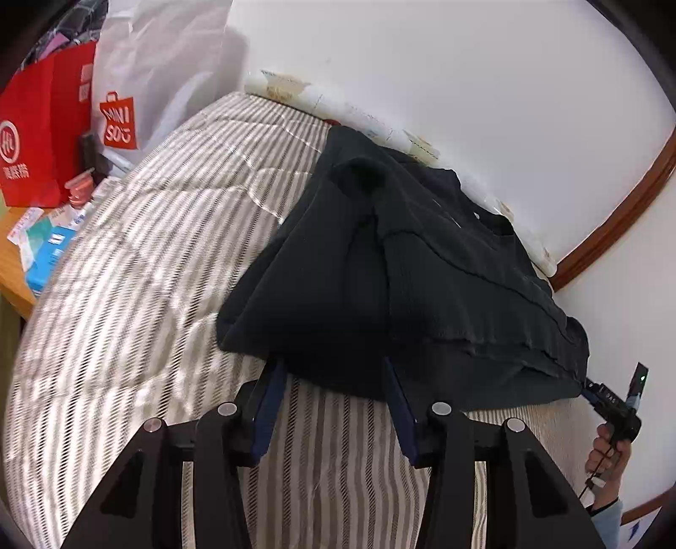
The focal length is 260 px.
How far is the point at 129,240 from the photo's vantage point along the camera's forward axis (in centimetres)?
12.1

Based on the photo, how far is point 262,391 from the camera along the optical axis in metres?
0.086

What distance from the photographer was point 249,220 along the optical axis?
17.3 cm

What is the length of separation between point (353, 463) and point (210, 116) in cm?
34.6

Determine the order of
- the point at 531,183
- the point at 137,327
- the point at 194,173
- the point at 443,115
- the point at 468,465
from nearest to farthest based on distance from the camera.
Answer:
the point at 468,465, the point at 137,327, the point at 194,173, the point at 443,115, the point at 531,183

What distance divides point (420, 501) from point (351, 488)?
52 millimetres

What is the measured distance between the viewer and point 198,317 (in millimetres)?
122

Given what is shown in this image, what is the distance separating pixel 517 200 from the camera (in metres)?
0.433

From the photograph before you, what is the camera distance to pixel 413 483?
4.68 inches

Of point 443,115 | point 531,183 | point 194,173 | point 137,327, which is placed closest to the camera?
point 137,327

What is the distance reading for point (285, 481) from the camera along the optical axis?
9.6 cm

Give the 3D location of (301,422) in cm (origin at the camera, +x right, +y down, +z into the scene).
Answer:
(-1.5, 6.7, 11.7)

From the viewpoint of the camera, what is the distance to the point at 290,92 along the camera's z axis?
11.74 inches

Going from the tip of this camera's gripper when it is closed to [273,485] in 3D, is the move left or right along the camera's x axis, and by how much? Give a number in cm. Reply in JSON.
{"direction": "left", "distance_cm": 2.7}

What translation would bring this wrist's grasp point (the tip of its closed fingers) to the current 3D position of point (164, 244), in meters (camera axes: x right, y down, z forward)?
(-0.100, -0.062, 0.002)

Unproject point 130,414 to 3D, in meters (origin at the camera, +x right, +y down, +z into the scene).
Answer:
(-0.090, 0.056, 0.080)

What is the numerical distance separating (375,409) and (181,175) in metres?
0.216

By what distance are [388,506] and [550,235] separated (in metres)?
0.708

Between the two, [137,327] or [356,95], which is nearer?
[137,327]

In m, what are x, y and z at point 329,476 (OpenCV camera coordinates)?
(-0.001, 0.094, 0.106)

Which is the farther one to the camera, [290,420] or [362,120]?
[362,120]

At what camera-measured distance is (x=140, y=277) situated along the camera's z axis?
0.115 meters

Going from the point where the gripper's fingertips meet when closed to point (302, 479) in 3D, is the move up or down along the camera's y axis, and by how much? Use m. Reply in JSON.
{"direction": "down", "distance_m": 0.056}

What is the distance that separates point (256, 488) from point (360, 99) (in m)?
0.466

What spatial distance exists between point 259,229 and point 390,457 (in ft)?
0.553

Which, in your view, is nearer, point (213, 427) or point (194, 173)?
point (213, 427)

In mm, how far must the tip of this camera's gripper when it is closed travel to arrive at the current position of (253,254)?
81
